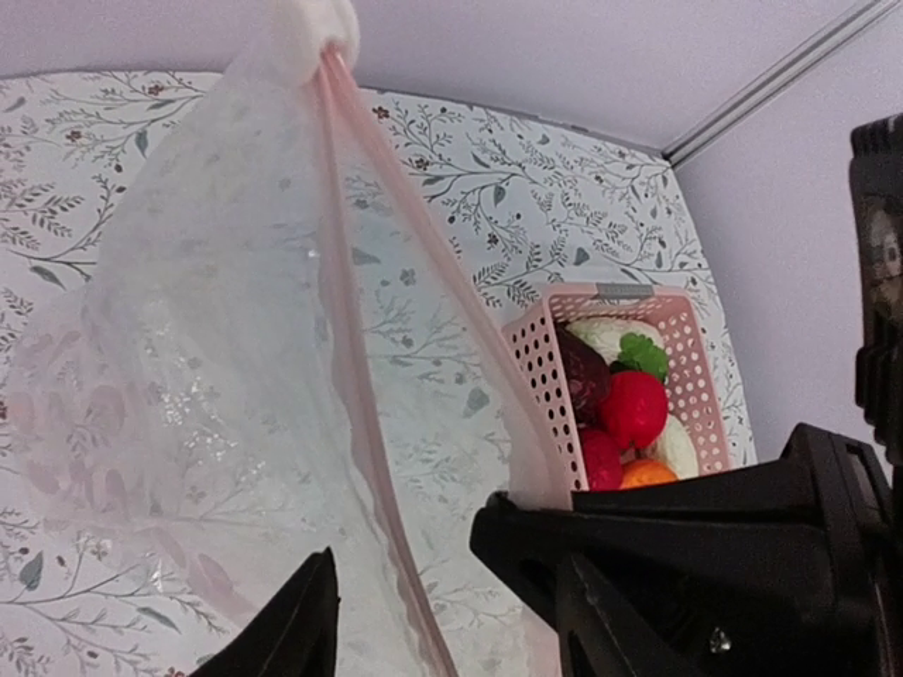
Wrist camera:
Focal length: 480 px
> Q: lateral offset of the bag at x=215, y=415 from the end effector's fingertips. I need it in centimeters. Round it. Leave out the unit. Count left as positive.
17
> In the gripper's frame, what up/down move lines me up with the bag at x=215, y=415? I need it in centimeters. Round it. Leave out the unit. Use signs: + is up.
-11
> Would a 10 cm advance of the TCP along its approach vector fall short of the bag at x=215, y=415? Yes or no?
yes
